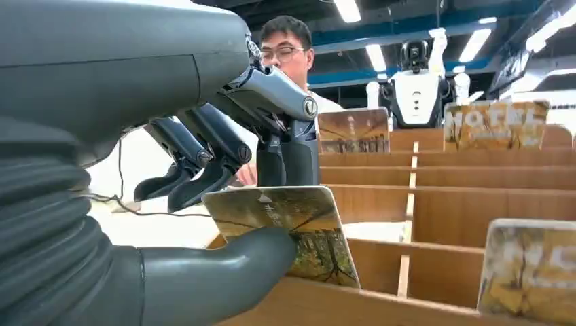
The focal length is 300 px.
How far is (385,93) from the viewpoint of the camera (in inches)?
83.40

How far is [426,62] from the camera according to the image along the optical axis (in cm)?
204.8

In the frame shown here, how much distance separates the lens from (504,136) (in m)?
0.185

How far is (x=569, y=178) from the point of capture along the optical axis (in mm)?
158

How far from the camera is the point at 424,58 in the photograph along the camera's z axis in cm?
207.1

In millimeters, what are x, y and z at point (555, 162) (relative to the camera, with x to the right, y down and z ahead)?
(163, -1, 177)

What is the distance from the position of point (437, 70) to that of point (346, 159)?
2.141 meters

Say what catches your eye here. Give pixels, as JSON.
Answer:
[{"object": "printed card", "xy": [307, 212]}]

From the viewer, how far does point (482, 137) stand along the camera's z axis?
189 mm

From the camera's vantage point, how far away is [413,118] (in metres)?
1.996

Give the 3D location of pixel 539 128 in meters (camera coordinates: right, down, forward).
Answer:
(0.154, -0.023, 0.178)

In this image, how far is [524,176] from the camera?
0.167 metres
